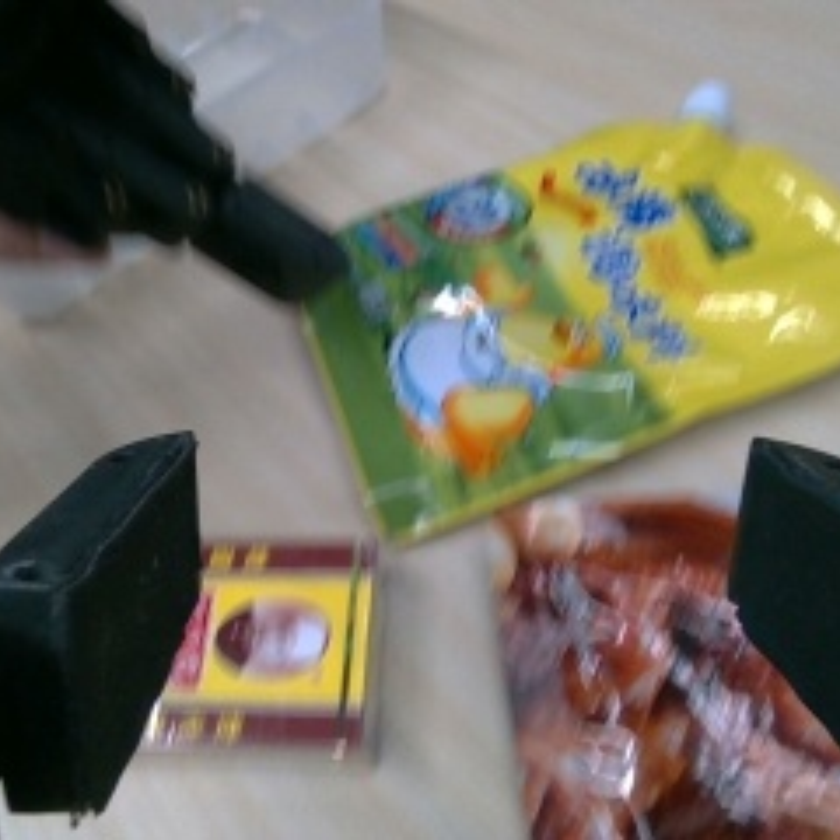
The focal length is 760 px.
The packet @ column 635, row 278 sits 10.7 inches from the camera.
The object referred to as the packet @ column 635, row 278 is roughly 8.0 inches long.
